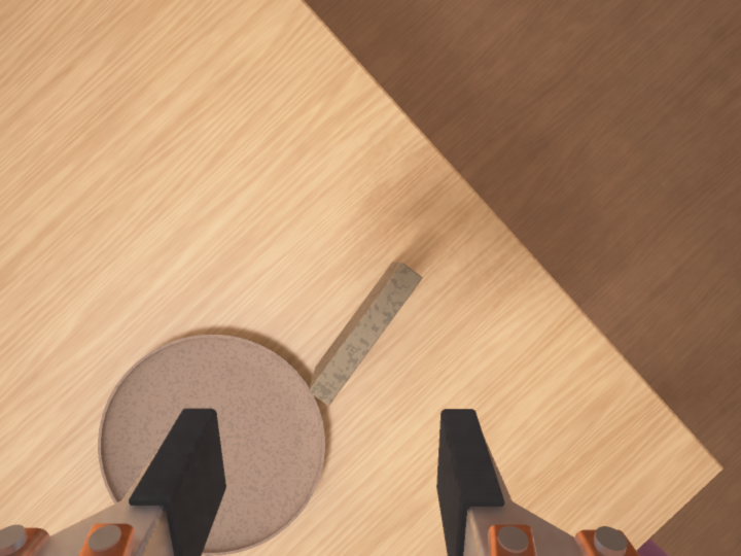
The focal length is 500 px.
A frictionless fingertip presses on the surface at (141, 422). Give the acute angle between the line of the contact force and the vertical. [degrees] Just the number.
0
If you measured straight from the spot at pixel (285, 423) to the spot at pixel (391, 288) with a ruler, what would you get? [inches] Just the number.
5.1
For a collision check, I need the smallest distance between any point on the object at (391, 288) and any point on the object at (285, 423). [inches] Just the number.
0.4
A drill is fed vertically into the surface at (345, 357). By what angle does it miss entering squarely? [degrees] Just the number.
0
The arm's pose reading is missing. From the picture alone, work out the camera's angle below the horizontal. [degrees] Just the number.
87
